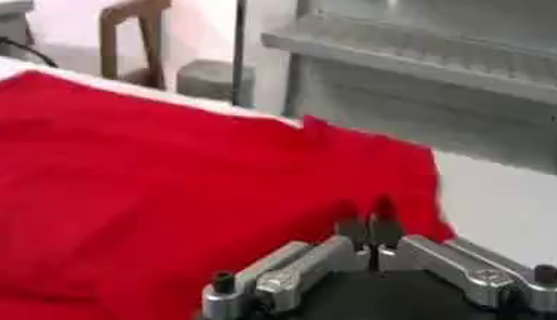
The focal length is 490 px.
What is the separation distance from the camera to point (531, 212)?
0.42 meters

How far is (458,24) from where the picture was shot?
1.41m

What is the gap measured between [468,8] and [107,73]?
1082 millimetres

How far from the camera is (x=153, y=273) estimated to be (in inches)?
12.77

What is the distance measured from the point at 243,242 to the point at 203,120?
0.741ft

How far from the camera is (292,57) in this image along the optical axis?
1648 millimetres

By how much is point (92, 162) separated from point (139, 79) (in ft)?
4.27

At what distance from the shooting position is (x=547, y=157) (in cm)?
142.7

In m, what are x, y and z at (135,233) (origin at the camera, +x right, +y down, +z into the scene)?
(-0.096, 0.050, 0.362)

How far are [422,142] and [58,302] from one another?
55.16 inches

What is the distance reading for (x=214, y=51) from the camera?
2023 millimetres

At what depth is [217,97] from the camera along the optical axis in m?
1.68

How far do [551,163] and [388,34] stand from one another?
2.144 feet

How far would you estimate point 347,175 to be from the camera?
0.46m

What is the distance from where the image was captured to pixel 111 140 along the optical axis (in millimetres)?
492

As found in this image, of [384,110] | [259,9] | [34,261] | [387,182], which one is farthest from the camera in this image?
[384,110]

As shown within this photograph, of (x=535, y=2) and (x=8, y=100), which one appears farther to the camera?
(x=535, y=2)

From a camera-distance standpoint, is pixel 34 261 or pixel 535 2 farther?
pixel 535 2

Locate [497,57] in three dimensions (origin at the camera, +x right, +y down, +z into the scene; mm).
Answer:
(610, -286, 1284)

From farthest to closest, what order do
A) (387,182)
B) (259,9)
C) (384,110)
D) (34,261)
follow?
(384,110)
(259,9)
(387,182)
(34,261)

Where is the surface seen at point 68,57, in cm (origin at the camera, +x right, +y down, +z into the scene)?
(-88.9, -44.7, 224.1)

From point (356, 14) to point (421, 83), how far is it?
1.003 feet
